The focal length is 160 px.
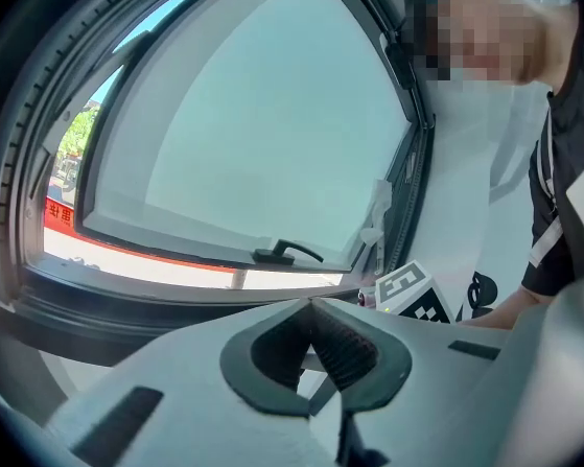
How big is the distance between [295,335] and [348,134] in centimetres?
48.4

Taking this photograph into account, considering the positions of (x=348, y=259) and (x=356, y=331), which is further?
(x=348, y=259)

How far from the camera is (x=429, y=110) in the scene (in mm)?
394

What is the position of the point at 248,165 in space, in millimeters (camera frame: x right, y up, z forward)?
(-89, 133, 292)

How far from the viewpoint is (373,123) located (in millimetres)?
415

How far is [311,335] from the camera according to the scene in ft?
0.340

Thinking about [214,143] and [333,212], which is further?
[333,212]

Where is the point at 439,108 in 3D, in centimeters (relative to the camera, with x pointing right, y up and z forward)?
(67.8, 58.2, 41.6)

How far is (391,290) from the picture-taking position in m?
0.139

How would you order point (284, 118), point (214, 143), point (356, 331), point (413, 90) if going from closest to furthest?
point (356, 331) < point (214, 143) < point (284, 118) < point (413, 90)

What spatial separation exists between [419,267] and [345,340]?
12.4 cm

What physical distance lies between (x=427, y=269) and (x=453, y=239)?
0.147m

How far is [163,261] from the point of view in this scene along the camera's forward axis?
240 millimetres

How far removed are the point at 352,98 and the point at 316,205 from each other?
331mm

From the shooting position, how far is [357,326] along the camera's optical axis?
6.9 cm

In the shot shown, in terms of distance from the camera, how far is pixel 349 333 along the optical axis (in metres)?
0.070

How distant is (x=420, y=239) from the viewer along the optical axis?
50.3 centimetres

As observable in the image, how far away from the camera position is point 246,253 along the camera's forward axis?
36.1cm

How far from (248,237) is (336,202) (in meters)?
0.290

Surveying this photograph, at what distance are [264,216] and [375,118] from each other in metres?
0.492

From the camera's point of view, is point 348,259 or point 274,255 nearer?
point 274,255

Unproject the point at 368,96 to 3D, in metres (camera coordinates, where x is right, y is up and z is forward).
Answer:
(0.230, 0.428, 0.354)

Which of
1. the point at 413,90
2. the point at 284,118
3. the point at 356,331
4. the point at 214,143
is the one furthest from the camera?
the point at 413,90
